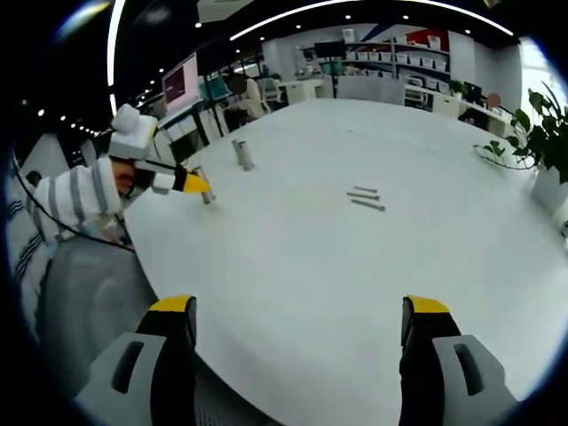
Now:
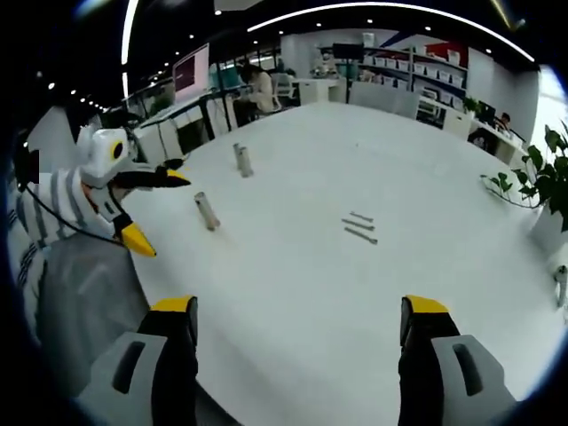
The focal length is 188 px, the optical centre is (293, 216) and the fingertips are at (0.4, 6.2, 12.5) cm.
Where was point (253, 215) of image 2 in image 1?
[258, 202]
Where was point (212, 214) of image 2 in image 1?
[216, 207]
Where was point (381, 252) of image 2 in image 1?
[389, 218]
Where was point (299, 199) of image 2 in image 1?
[302, 182]
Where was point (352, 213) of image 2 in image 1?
[356, 187]
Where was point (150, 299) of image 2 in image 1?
[158, 294]
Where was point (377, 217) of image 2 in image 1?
[380, 189]
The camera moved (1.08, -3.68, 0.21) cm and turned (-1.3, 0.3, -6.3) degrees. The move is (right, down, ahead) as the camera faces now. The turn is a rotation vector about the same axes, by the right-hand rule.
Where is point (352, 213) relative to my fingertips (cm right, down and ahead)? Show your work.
Match in image 1: (356, 187)
Lens distortion: small
Corrected for the turn = (356, 187) rotated by (1.3, -0.3, 6.3) degrees = (358, 190)
Parallax in y = 190 - 213 = -23 px
Pixels from centre = 190 - 216 = -26 px
Depth = (focal length · move down - pixels from centre · move ahead) / parallax = (188 · (-3.68) - (-26) · 0.21) / (-23) = (-691.84 - (-5.46)) / (-23) = -686.38 / (-23) = 29.8 cm
Right of the camera ≈ 9.8 cm
Down from the camera ≈ -0.5 cm
From the fingertips = (right, down, depth) - fingertips = (9.8, -0.5, 29.8) - (0.4, 6.2, 12.5) = (9.4, -6.7, 17.3) cm
If I closed now, would that point be between the fingertips? no
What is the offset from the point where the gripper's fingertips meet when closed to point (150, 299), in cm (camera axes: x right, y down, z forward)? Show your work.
Match in image 1: (158, 294)
Lens distortion: too large to triangulate
Depth by eye ≈ 19.5 cm
Right of the camera ≈ -20.9 cm
Down from the camera ≈ 12.2 cm
From the fingertips = (right, down, depth) - fingertips = (-20.9, 12.2, 19.5) - (0.4, 6.2, 12.5) = (-21.3, 6.0, 7.0) cm
If I closed now, would that point be between the fingertips? no
